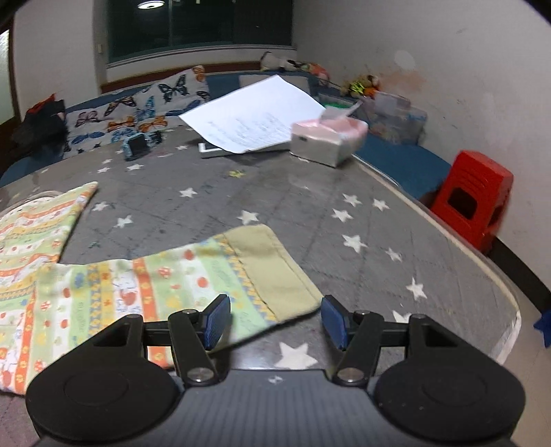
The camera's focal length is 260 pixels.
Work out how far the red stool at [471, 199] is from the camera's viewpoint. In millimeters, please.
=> 929 millimeters.
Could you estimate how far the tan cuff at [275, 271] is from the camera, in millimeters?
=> That's 198 millimeters.
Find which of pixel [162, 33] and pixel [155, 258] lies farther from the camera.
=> Pixel [162, 33], by depth.
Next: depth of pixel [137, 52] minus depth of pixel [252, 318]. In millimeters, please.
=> Roughly 1623 millimeters farther from the camera.
